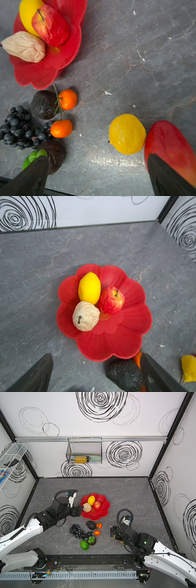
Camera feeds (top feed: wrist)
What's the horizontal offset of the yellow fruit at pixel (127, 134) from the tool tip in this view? 42 millimetres to the right or so.
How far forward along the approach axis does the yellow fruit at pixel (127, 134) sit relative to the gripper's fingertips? Estimated 49 millimetres.
